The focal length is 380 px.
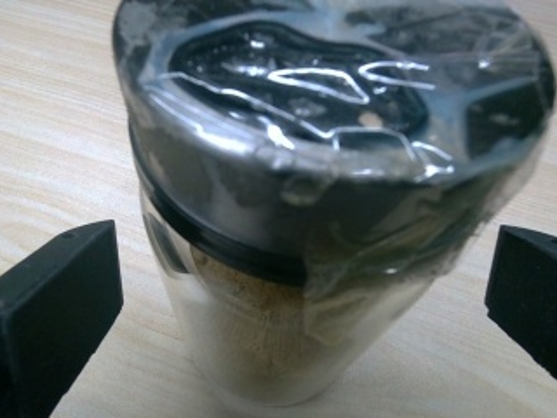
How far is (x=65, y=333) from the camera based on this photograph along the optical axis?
68mm

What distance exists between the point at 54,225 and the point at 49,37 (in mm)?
176

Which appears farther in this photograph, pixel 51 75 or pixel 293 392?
pixel 51 75

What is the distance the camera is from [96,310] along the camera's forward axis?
78 millimetres

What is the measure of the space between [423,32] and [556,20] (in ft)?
1.365

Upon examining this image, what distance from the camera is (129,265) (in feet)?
0.597

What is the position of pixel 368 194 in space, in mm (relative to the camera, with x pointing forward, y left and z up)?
(44, -10, 2)

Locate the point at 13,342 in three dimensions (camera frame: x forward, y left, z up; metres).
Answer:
(0.055, 0.040, -0.020)

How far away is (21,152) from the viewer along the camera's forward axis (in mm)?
215

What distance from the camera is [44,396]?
0.063 m

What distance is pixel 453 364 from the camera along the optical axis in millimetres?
169

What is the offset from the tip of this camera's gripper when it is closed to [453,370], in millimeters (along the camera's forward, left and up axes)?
(55, -71, -64)

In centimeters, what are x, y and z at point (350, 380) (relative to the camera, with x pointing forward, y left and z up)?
(16.1, -3.1, -7.3)

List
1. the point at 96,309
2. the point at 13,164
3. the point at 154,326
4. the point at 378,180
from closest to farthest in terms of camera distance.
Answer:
the point at 378,180
the point at 96,309
the point at 154,326
the point at 13,164

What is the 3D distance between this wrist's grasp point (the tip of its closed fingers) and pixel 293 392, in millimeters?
58

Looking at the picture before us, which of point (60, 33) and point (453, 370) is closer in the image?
point (453, 370)

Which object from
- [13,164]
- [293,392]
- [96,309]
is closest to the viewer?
[96,309]

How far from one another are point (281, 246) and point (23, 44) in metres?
0.318

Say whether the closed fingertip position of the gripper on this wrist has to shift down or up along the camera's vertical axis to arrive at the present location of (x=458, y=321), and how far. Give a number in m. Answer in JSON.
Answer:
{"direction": "down", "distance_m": 0.047}

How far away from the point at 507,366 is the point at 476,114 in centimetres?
16.5

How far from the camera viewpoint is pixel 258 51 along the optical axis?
5.4 cm

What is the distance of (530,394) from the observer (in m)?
0.164

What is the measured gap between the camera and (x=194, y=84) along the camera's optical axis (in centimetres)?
4.9

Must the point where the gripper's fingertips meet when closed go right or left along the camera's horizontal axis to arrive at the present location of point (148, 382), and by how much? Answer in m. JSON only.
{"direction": "left", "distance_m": 0.059}

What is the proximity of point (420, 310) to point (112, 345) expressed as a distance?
141mm

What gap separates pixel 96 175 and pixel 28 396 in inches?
6.75
